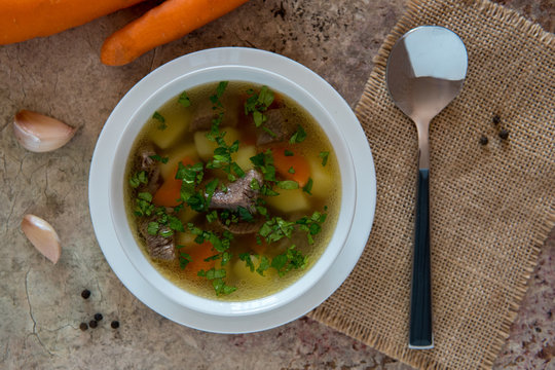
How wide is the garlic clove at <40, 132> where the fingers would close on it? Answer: Approx. 2.3 centimetres
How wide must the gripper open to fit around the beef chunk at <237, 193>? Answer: Approx. 2.0 centimetres
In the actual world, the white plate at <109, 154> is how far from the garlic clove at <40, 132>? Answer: Approx. 6.3 centimetres
